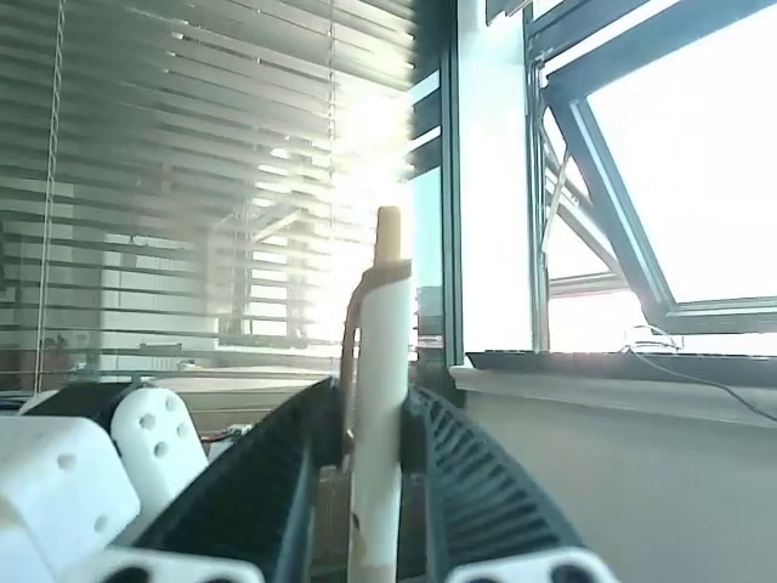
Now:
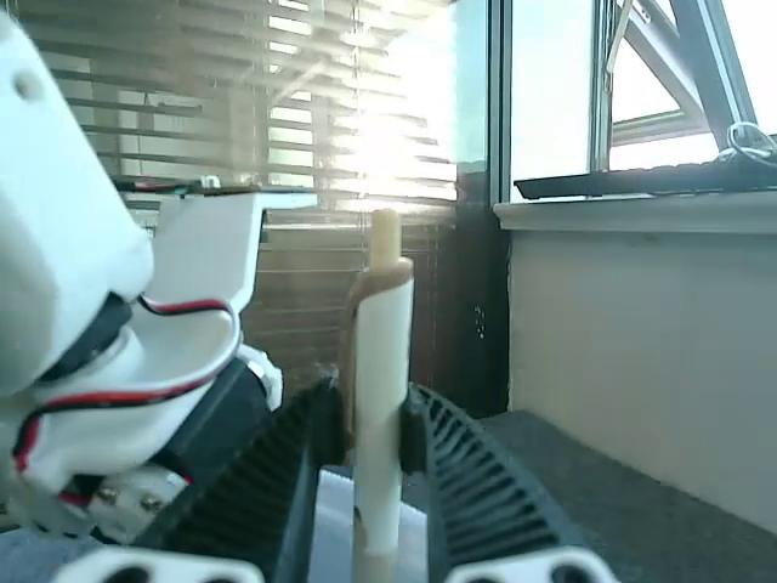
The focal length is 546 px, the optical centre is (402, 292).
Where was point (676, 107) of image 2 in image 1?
[608, 269]
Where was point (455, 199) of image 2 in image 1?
[416, 360]
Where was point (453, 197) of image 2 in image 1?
[415, 359]
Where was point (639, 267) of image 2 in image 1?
[572, 433]
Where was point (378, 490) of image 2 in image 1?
moved
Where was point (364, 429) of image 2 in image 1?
moved
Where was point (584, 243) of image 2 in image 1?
[527, 408]
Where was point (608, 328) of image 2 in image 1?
[551, 486]
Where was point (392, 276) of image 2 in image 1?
moved
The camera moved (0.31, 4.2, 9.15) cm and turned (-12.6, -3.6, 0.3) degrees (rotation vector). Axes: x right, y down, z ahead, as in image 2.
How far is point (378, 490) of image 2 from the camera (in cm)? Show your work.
Match in image 1: it moved, so can't triangulate
Estimated depth ≈ 11.9 cm
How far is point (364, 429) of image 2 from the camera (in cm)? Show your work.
Match in image 1: it moved, so can't triangulate
Estimated depth ≈ 11.6 cm
